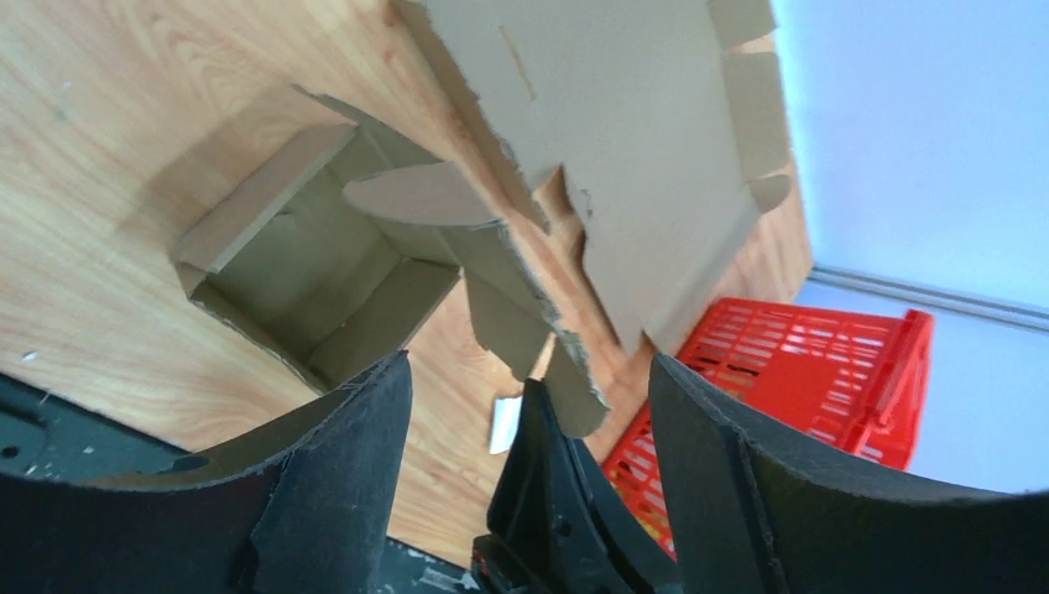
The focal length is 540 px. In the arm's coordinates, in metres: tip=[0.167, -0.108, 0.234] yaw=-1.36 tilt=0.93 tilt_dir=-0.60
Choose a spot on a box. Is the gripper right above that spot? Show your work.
Box: at (309, 266)
Spot straight below the gripper: (251, 243)
Offset right in the image ≈ 0.032 m
Offset up in the image ≈ -0.019 m
Image right, in the arm's axes = (cos(yaw), sin(yaw)) = (cos(-1.36), sin(-1.36)) = (0.209, -0.978)
Image up, in the arm's axes = (-sin(yaw), cos(yaw)) = (0.978, 0.209)
Move = offset right × image right + offset up × image up = 0.032 × (0.209, -0.978) + (-0.019) × (0.978, 0.209) = (-0.012, -0.035) m
New position = tip + move = (0.167, -0.108) + (-0.012, -0.035) = (0.155, -0.143) m
Distance to move = √((-0.012)² + (-0.035)²) = 0.037 m
Lined up (within 0.02 m)? 0.037 ≥ 0.02, so no
